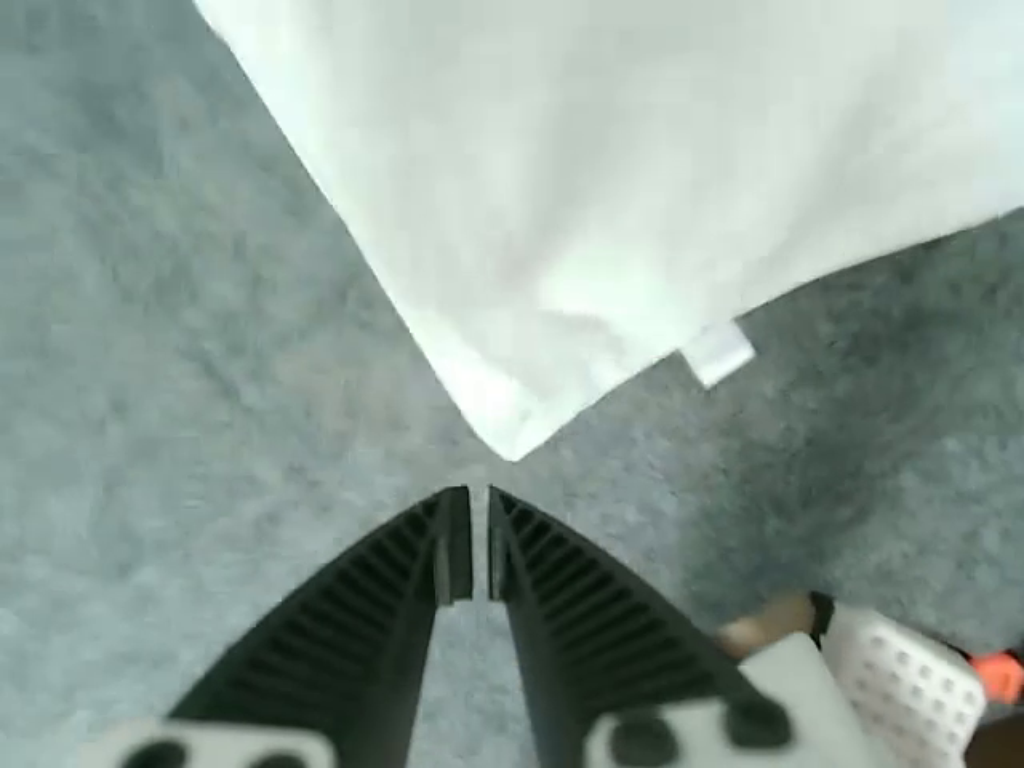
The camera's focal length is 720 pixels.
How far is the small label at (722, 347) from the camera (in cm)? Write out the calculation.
Physical size ≈ 1.6 cm
Edges: (692, 369), (743, 333)
Size in pixels = sqrt((743 - 692)^2 + (369 - 333)^2) = 62 px
Distance = focal length * physical size / size in pixels = 720 * 1.6 / 62 = 18.6 cm
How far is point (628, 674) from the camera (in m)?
0.086
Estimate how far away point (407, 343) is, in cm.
18.9
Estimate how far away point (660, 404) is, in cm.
20.0
